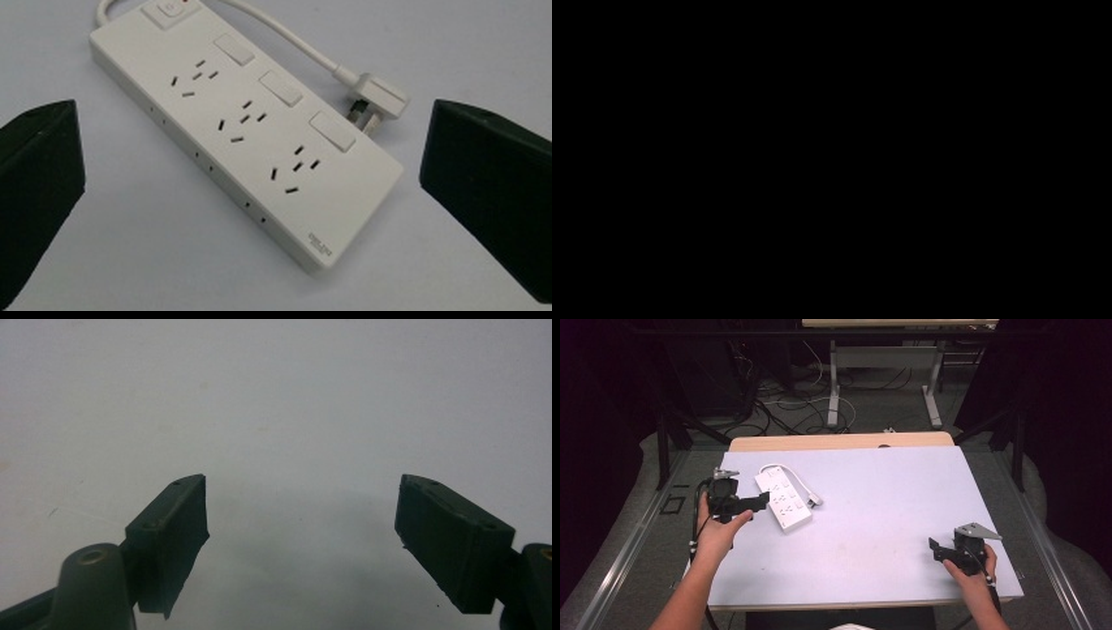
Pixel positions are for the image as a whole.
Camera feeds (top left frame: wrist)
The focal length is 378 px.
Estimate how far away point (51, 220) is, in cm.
8.0
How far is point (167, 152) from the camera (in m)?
0.25
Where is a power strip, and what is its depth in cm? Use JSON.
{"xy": [242, 134], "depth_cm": 23.3}
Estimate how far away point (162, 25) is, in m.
0.27
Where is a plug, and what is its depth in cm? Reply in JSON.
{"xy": [379, 96], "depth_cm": 25.0}
